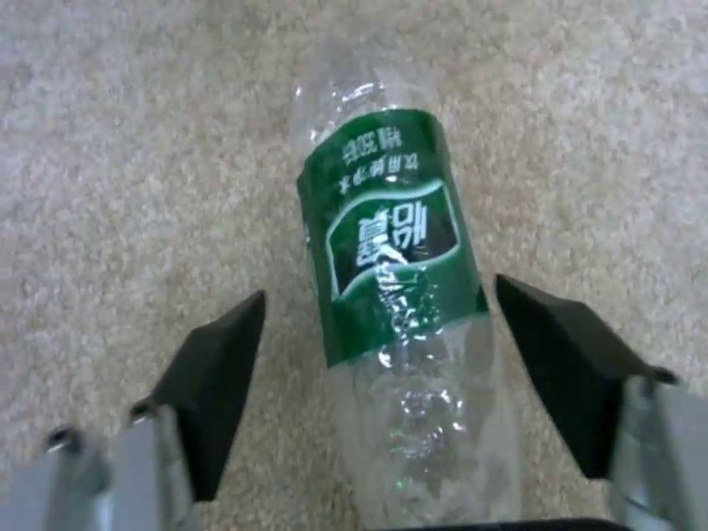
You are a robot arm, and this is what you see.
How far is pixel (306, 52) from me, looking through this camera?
19 cm

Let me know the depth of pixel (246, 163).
17 cm

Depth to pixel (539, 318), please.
11 cm

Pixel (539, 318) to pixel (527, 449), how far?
6 cm

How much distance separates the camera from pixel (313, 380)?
15 cm

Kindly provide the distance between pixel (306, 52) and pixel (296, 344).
12 cm

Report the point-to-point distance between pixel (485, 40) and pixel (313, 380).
17 cm

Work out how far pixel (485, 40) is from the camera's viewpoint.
21 cm

